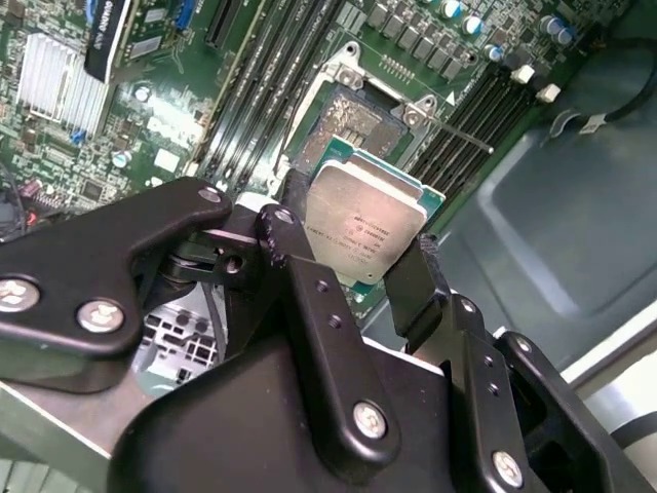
* **the surface at (540, 239) depth:** 20.9 centimeters.
* **larger camera distance the cpu or the surface at (418, 54):** The surface at (418, 54).
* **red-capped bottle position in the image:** Not in frame.
* **line length the surface at (294, 38) to the surface at (529, 157):** 15.7 centimeters.
